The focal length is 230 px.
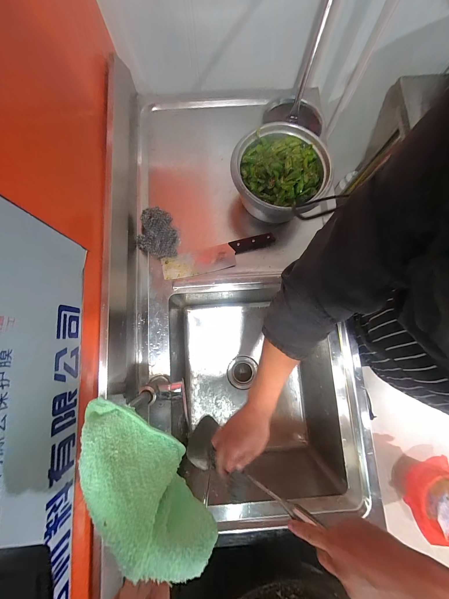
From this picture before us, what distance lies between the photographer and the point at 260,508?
51.2cm

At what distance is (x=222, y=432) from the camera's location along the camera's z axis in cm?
44.9

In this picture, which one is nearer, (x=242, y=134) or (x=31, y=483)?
(x=31, y=483)

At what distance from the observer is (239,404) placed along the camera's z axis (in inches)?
31.01

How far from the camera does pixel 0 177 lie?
0.977 metres

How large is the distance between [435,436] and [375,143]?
1604 millimetres

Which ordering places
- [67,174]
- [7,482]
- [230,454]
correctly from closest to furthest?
1. [7,482]
2. [230,454]
3. [67,174]

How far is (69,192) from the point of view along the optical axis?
1.061 meters

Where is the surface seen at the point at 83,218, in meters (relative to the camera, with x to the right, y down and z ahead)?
(-0.741, -0.426, 1.198)

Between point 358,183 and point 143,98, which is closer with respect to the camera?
point 143,98

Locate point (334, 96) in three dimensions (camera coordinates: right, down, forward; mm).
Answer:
(417, -768, 859)

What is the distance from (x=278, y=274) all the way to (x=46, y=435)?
0.553 m

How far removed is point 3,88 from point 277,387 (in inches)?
45.88

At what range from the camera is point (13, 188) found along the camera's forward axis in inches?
40.05

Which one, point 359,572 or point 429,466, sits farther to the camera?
point 429,466

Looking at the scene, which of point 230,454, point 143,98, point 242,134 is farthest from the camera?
point 242,134

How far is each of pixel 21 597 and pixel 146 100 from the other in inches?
39.04

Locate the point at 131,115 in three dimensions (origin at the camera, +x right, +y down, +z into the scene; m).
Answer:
(-0.281, -0.554, 0.685)

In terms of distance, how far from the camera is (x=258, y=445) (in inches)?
15.65

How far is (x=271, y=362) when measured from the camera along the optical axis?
1.374 feet

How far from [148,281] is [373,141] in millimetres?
1150

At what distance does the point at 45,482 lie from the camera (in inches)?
12.44

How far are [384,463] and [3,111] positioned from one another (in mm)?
2280
